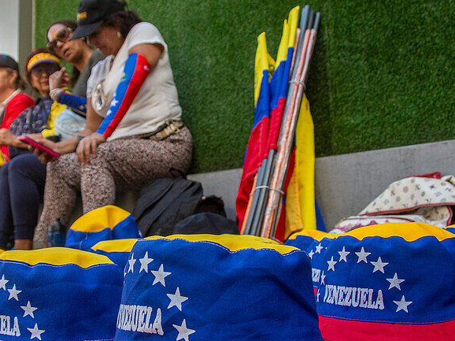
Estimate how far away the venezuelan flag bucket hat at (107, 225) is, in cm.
188.1
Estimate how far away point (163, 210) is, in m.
2.314
